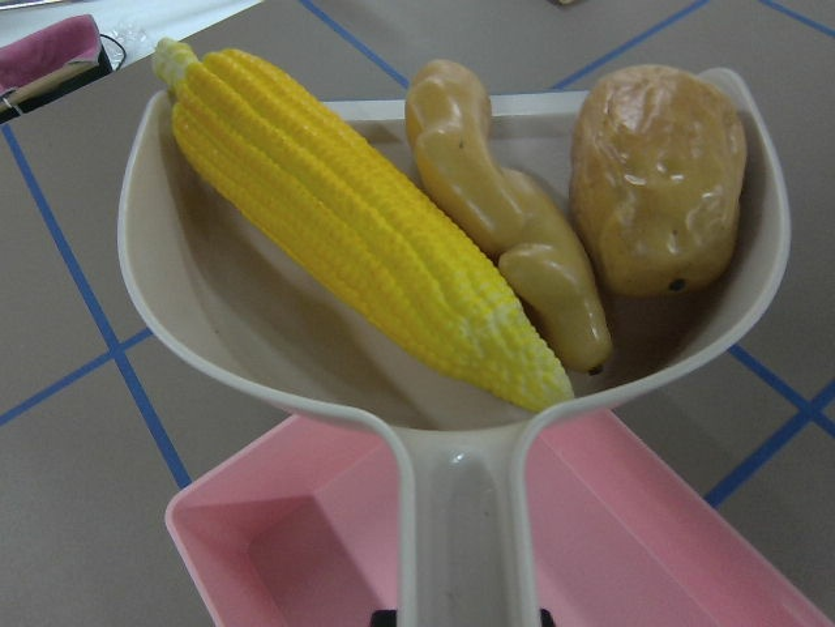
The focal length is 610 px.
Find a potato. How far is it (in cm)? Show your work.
Location: (659, 136)
Opposite edges: (653, 294), (662, 65)
Size in the image = √((662 − 653)² + (294 − 65)²) = 229 px
True size ≈ 7.0 cm
Distance = focal length × true size / size in the image = 610 × 7.0 / 229 = 18.6 cm
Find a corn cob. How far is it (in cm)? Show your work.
Location: (279, 156)
Opposite edges: (314, 276), (404, 175)
Size in the image = √((404 − 314)² + (276 − 175)²) = 135 px
True size ≈ 4.2 cm
Distance = focal length × true size / size in the image = 610 × 4.2 / 135 = 19.0 cm
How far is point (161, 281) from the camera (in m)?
0.178
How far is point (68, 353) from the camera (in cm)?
53.9
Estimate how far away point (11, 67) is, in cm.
75.1
